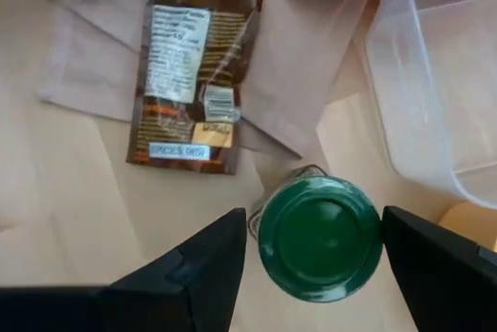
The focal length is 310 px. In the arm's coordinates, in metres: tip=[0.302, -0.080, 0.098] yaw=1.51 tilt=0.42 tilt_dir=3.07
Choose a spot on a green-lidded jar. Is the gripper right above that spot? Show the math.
Green-lidded jar: pixel (315, 223)
Where the gripper would land: (313, 224)
Gap right in the picture ≈ 0.000 m
Gap up in the picture ≈ 0.000 m
Picture right, in the arm's axes = (cos(yaw), sin(yaw)) = (cos(1.51), sin(1.51)) = (0.061, 0.998)
Picture up, in the arm's axes = (-sin(yaw), cos(yaw)) = (-0.998, 0.061)
Move = gap right × picture right + gap up × picture up = 0.000 × (0.061, 0.998) + 0.000 × (-0.998, 0.061) = (0.000, 0.000) m
Goal = tip + move = (0.302, -0.080) + (0.000, 0.000) = (0.302, -0.080) m
Length of the move = √(0.000² + 0.000²) = 0.000 m
Lined up (within 0.02 m)? 0.000 < 0.02, so yes
